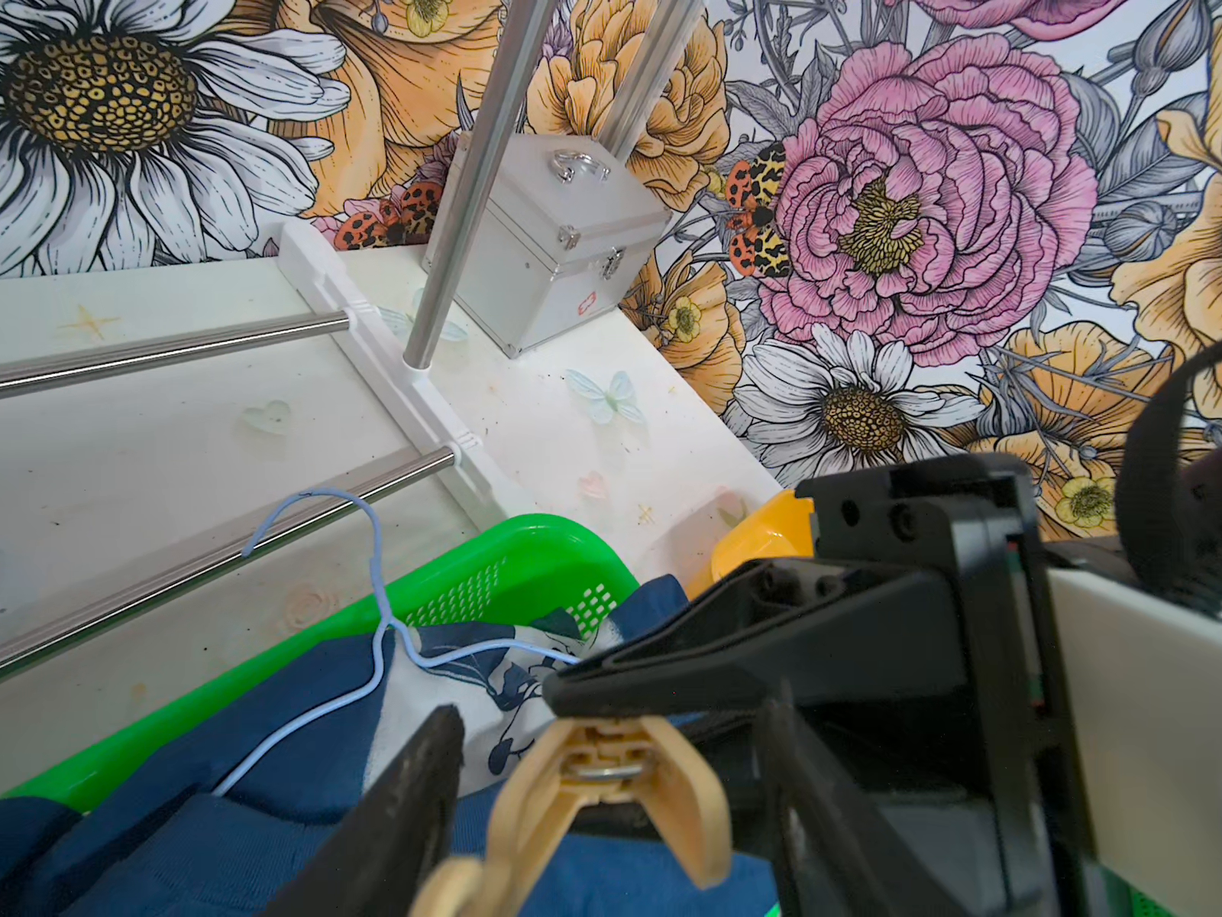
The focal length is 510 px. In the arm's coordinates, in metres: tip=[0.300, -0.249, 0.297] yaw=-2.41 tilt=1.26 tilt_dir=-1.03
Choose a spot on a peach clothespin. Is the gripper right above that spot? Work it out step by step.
Peach clothespin: at (607, 766)
Where the gripper would land: (599, 745)
Offset right in the picture ≈ 0.002 m
Offset up in the picture ≈ -0.003 m
Picture right, in the arm's axes = (cos(yaw), sin(yaw)) = (cos(-2.41), sin(-2.41)) = (-0.744, -0.668)
Picture up, in the arm's axes = (-sin(yaw), cos(yaw)) = (0.668, -0.744)
Move = offset right * picture right + offset up * picture up = 0.002 * (-0.744, -0.668) + (-0.003) * (0.668, -0.744) = (-0.003, 0.001) m
Goal = tip + move = (0.300, -0.249) + (-0.003, 0.001) = (0.297, -0.248) m
Distance to move = sqrt((-0.003)^2 + 0.001^2) = 0.003 m
Lined up (within 0.02 m)? 0.003 < 0.02, so yes
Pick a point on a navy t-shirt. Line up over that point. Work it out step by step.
Navy t-shirt: at (257, 840)
Where the gripper would land: (599, 745)
Offset right in the picture ≈ -0.052 m
Offset up in the picture ≈ -0.001 m
Picture right, in the arm's axes = (cos(yaw), sin(yaw)) = (cos(-2.41), sin(-2.41)) = (-0.744, -0.668)
Picture up, in the arm's axes = (-sin(yaw), cos(yaw)) = (0.668, -0.744)
Move = offset right * picture right + offset up * picture up = -0.052 * (-0.744, -0.668) + (-0.001) * (0.668, -0.744) = (0.038, 0.035) m
Goal = tip + move = (0.300, -0.249) + (0.038, 0.035) = (0.338, -0.214) m
Distance to move = sqrt(0.038^2 + 0.035^2) = 0.052 m
Lined up before the move (within 0.02 m)? 0.052 >= 0.02, so no
